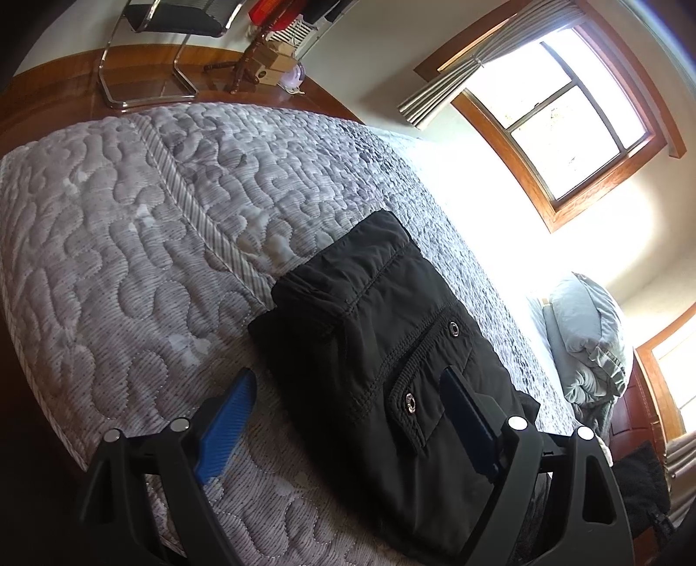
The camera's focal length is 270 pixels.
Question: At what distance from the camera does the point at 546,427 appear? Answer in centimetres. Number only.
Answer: 50.6

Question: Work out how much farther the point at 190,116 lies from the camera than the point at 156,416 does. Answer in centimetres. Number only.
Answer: 8.7

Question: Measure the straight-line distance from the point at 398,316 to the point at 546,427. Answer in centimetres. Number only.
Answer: 70.6

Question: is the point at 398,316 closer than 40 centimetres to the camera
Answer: yes

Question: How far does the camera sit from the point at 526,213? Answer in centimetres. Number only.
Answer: 161.4

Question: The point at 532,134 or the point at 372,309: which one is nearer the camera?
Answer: point at 372,309

